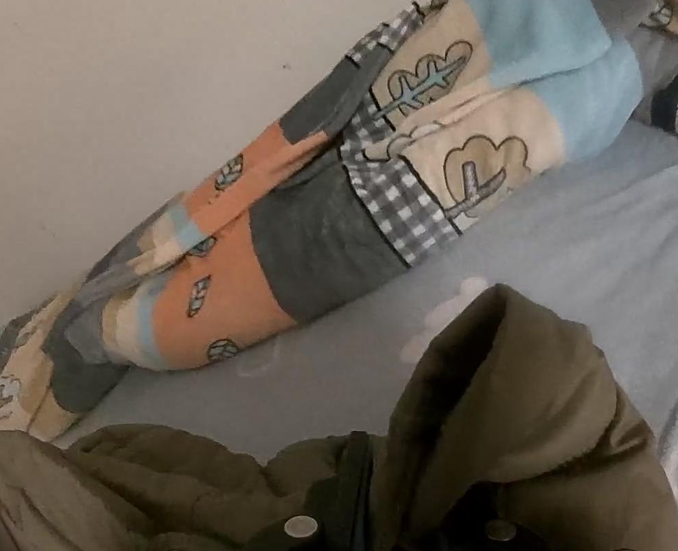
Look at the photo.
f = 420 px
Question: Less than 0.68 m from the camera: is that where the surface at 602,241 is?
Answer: yes

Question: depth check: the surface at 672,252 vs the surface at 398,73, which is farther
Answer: surface at 398,73

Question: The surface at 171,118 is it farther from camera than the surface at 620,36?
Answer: yes

